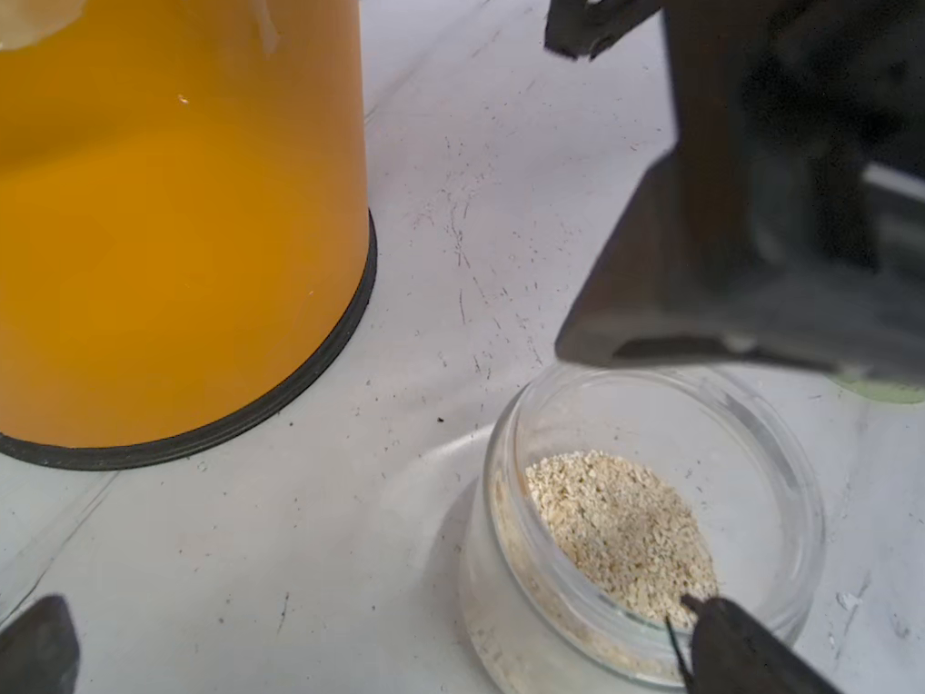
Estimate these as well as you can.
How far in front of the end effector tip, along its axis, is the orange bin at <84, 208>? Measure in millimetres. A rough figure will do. 96 mm.
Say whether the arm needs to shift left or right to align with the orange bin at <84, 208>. Left.
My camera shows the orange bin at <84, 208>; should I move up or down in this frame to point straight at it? Up.
